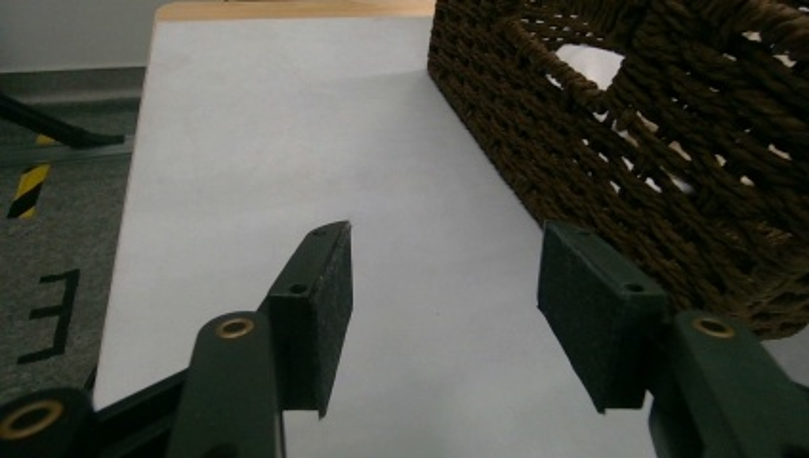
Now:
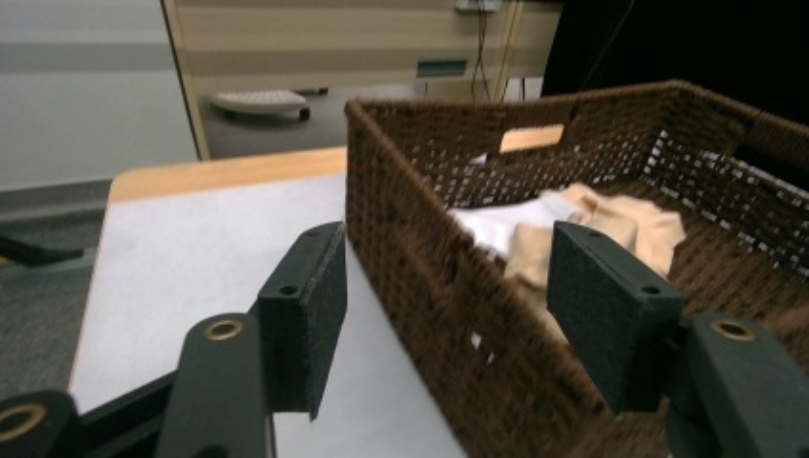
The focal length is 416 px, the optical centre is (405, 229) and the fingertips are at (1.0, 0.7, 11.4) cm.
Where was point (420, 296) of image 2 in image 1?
[551, 97]
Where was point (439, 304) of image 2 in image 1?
[587, 93]
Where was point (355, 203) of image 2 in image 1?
[449, 18]
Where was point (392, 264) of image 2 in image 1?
[504, 74]
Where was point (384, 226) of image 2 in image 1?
[498, 24]
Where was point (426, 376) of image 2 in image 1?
[540, 209]
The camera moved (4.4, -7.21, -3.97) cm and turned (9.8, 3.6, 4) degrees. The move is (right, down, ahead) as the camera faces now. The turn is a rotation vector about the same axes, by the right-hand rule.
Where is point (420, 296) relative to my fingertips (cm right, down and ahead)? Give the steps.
Match in image 1: (551, 97)
Lens distortion: small
Corrected for the turn = (551, 97) rotated by (-9.8, -3.6, -4) degrees = (511, 165)
Shift in y = 165 - 296 = -131 px
Pixels from centre = 165 - 229 = -64 px
Depth = (focal length · move down - pixels from centre · move ahead) / shift = (416 · (-7.21) - (-64) · (-3.97)) / (-131) = (-2999.36 - 254.08) / (-131) = -3253.44 / (-131) = 24.8 cm
Right of the camera = (x - centre x) · depth / focal length = (420 - 405) · 24.8 / 416 = 0.9 cm
Down from the camera = (y - centre y) · depth / focal length = (296 - 229) · 24.8 / 416 = 4.0 cm
Offset = (right, down, depth) - fingertips = (0.9, 4.0, 24.8) - (1.0, 0.7, 11.4) = (-0.1, 3.3, 13.4) cm
If I closed now, would that point be between the fingertips? no
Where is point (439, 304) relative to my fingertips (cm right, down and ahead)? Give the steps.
Match in image 1: (587, 93)
Lens distortion: small
Corrected for the turn = (587, 93) rotated by (-9.8, -3.6, -4) degrees = (543, 160)
Shift in y = 160 - 304 = -144 px
Pixels from centre = 160 - 229 = -69 px
Depth = (focal length · move down - pixels from centre · move ahead) / shift = (416 · (-7.21) - (-69) · (-3.97)) / (-144) = (-2999.36 - 273.93) / (-144) = -3273.29 / (-144) = 22.7 cm
Right of the camera = (x - centre x) · depth / focal length = (439 - 405) · 22.7 / 416 = 1.9 cm
Down from the camera = (y - centre y) · depth / focal length = (304 - 229) · 22.7 / 416 = 4.1 cm
Offset = (right, down, depth) - fingertips = (1.9, 4.1, 22.7) - (1.0, 0.7, 11.4) = (0.9, 3.4, 11.3) cm
If I closed now, would that point be between the fingertips? no
